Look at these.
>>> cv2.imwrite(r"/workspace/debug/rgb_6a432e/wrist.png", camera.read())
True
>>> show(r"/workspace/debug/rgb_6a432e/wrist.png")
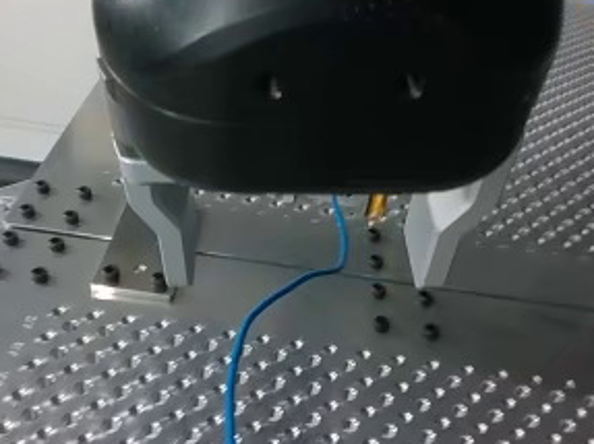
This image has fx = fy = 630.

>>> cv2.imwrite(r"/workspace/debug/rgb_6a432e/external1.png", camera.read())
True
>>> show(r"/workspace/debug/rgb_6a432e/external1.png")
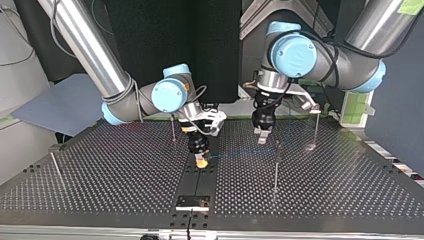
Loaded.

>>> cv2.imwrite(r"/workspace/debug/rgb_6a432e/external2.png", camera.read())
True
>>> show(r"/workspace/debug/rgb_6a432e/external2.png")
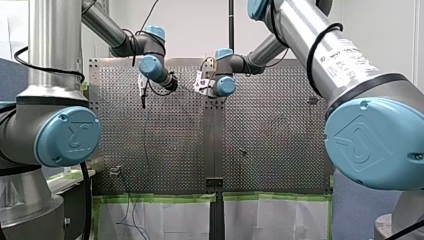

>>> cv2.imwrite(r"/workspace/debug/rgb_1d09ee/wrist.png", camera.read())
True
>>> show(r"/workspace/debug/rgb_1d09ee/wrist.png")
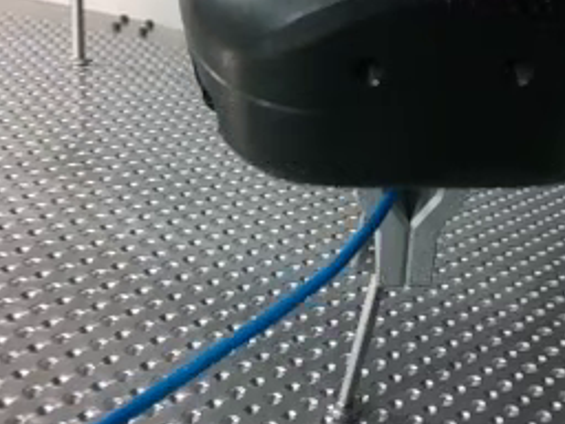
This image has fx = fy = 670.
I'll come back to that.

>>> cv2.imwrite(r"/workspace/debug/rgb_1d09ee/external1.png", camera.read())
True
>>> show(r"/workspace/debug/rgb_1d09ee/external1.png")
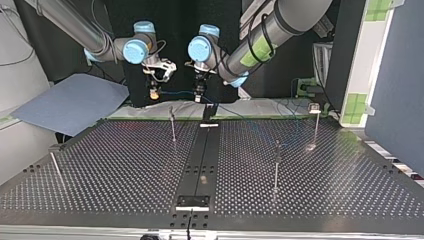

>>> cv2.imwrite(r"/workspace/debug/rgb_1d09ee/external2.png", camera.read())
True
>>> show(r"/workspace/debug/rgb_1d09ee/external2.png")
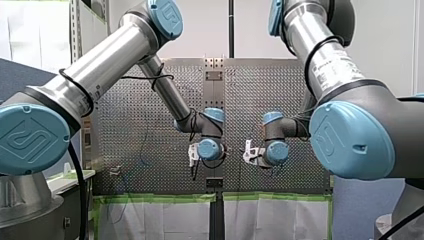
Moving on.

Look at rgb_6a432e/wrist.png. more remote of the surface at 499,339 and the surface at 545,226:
surface at 545,226
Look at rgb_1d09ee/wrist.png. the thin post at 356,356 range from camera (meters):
0.341
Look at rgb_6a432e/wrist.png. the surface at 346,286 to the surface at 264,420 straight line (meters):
0.121
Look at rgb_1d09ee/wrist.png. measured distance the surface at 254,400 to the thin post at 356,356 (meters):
0.065
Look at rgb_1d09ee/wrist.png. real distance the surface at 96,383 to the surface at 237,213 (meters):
0.189
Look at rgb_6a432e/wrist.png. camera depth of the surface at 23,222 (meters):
0.417
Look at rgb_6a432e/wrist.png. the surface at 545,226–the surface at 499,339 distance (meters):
0.146
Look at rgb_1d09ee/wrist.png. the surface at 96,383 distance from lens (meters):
0.363
